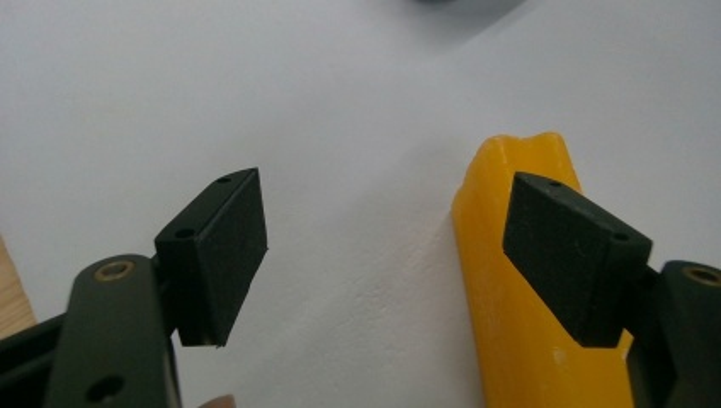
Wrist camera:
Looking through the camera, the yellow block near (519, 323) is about 117 mm away.
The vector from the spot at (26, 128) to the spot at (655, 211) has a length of 355 mm.
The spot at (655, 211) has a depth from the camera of 196 mm.
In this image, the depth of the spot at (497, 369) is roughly 139 mm.
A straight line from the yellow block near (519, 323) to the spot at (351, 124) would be 142 mm long.
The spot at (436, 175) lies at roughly 203 mm from the camera.
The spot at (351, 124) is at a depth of 216 mm.
